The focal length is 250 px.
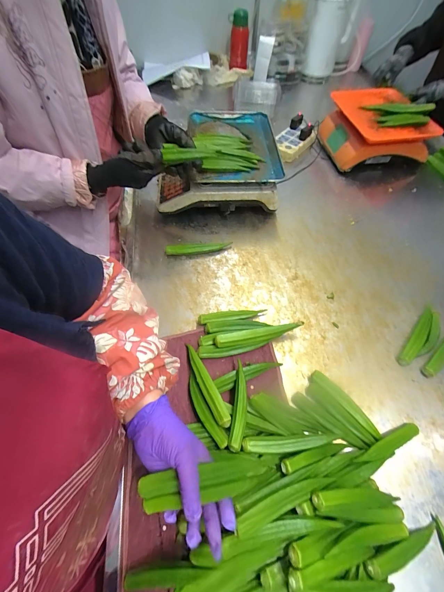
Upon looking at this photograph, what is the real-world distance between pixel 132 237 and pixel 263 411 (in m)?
0.502

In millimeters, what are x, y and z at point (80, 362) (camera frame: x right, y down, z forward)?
(-105, 50, 186)

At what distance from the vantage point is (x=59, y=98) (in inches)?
15.45

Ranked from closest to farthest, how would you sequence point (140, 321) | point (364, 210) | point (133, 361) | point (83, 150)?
point (133, 361) → point (140, 321) → point (83, 150) → point (364, 210)

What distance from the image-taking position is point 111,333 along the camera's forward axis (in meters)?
0.314

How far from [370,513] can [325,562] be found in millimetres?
90

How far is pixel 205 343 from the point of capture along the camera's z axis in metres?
0.475

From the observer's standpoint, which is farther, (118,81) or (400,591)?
(118,81)

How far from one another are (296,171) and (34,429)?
89.1cm

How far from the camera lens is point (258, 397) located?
41.0 cm

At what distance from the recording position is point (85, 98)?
407mm

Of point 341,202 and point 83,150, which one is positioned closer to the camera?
point 83,150

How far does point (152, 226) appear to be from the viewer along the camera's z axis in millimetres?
636

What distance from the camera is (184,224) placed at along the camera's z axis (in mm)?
644

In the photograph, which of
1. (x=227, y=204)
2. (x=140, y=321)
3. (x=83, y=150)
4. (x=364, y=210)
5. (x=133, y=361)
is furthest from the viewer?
(x=364, y=210)

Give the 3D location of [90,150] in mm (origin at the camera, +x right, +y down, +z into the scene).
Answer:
(-246, -273, 470)

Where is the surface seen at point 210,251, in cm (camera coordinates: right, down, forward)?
(-2.7, -10.7, 60.5)

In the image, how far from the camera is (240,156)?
61.6 cm

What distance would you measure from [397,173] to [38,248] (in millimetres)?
997

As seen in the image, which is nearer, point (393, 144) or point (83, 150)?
point (83, 150)

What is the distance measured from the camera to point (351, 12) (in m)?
0.991

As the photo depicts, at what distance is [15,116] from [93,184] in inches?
5.32

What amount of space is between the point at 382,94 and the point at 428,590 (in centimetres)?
109.8
